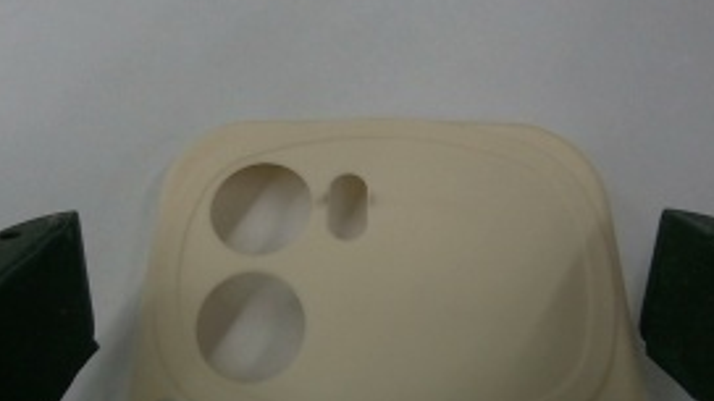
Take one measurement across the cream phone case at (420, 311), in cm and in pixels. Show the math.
Physical span: about 8.3 cm
Edges: (143, 311), (626, 311)
Span in pixels = 626 - 143 = 483 px
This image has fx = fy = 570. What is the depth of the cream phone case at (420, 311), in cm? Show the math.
Depth = focal length * physical span / span in pixels = 570 * 8.3 / 483 = 9.8 cm
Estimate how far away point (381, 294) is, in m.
0.10
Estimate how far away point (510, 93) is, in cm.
12.8
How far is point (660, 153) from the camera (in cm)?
12.0
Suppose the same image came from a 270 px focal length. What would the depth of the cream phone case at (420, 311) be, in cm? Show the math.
Depth = focal length * physical span / span in pixels = 270 * 8.3 / 483 = 4.6 cm
